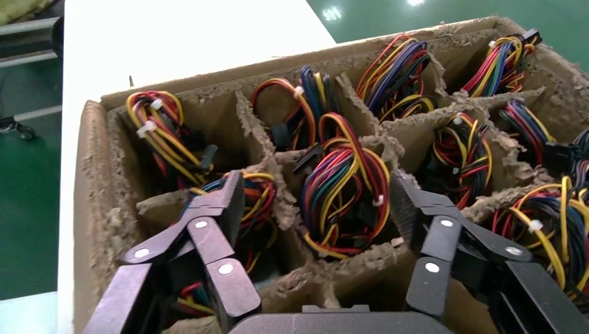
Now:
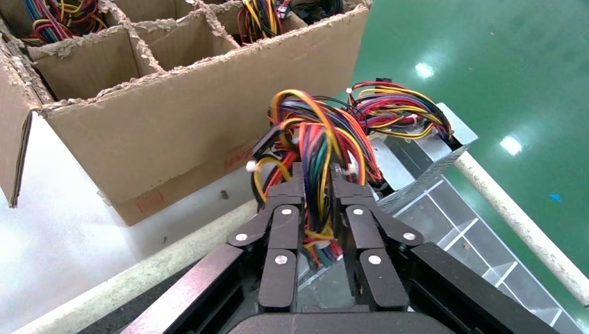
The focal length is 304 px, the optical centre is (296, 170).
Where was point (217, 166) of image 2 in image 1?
out of view
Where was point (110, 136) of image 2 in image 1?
out of view
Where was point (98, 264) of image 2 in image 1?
out of view
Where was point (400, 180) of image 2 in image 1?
out of view
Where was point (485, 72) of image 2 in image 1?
out of view
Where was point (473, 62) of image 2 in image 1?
out of view
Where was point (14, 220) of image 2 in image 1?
out of view
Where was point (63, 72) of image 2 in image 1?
out of view
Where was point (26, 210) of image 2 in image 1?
out of view
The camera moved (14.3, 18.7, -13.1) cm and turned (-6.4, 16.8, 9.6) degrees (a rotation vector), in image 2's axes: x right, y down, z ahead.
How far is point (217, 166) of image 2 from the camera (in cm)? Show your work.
Same point in image 1: out of view, so can't triangulate
Depth ≈ 47.3 cm
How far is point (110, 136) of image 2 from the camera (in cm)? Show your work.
Same point in image 1: out of view, so can't triangulate
Depth ≈ 26.6 cm
